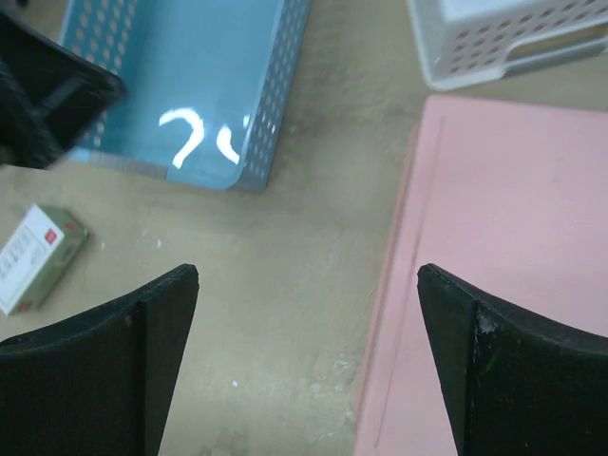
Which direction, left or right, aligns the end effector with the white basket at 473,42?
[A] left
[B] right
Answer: B
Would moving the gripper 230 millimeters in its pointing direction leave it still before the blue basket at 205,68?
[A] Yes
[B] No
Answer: A
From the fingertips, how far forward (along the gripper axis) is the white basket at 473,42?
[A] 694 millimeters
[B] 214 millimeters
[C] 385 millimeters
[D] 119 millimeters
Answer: B
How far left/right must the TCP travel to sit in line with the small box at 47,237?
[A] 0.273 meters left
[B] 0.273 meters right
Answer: A
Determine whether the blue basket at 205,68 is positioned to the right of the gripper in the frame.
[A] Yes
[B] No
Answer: B
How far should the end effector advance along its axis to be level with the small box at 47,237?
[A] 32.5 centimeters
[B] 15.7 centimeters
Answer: B
